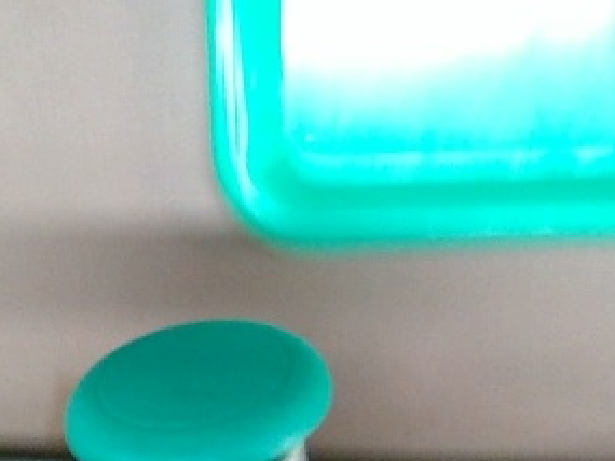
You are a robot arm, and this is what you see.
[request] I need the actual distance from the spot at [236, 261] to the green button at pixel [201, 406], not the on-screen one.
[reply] 15.0 centimetres.
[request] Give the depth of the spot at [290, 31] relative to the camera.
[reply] 26.7 centimetres.
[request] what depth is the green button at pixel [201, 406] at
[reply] 12.6 centimetres.
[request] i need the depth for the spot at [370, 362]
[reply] 27.7 centimetres.
